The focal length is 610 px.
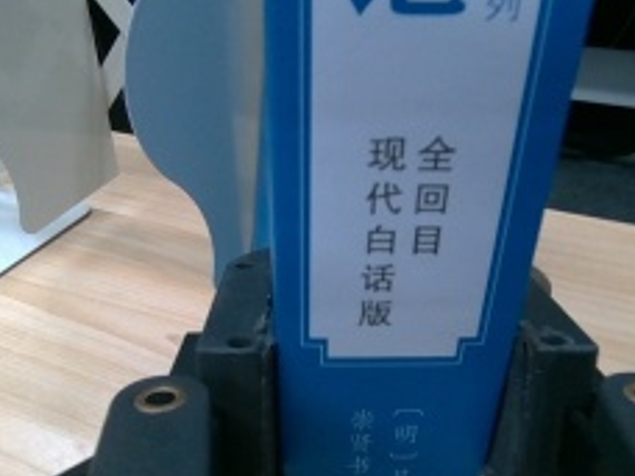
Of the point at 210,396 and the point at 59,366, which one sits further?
the point at 59,366

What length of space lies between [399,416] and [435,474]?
12 millimetres

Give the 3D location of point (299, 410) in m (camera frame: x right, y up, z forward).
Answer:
(-0.002, -0.022, 0.075)

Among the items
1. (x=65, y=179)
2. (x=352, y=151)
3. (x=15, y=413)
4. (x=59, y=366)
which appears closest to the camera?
(x=352, y=151)

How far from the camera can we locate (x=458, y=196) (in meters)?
0.062

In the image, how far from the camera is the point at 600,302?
27.7 cm

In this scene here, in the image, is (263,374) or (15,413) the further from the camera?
(15,413)

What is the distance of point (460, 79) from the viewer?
5.7 cm

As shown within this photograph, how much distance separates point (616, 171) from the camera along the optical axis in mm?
1844

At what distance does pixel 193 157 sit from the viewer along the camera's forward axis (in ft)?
0.631

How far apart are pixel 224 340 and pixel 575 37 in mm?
50

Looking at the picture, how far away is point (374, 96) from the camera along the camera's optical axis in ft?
0.188

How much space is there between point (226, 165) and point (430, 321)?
5.56 inches

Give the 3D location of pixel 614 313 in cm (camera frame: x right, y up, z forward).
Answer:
(13.4, -3.4, 27.1)

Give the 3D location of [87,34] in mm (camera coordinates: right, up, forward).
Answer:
(-114, 100, 300)

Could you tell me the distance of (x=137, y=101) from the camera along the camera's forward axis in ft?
0.578

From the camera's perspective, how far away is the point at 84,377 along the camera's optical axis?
23.6 centimetres

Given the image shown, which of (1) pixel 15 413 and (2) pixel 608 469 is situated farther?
(1) pixel 15 413

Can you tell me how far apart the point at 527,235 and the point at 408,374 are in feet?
0.072

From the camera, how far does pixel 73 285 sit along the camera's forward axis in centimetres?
28.7

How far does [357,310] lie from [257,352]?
1.3 cm

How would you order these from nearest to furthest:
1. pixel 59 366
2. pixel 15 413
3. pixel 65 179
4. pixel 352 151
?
pixel 352 151 → pixel 15 413 → pixel 59 366 → pixel 65 179
